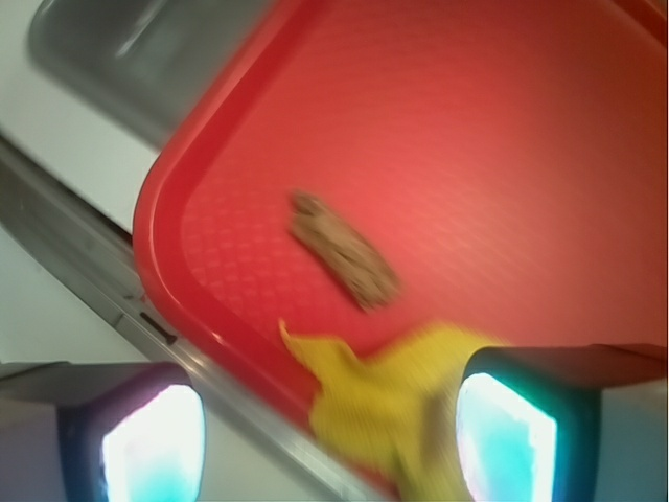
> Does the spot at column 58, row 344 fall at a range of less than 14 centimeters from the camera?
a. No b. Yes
a
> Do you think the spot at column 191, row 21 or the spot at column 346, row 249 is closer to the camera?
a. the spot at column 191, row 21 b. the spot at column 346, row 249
b
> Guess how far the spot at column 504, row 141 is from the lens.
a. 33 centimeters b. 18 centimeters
b
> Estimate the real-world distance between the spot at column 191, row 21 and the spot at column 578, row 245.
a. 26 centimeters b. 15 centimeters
a
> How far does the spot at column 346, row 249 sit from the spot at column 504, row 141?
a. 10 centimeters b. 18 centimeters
a
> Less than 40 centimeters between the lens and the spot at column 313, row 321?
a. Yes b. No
a
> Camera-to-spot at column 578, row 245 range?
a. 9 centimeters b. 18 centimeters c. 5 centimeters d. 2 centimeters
b
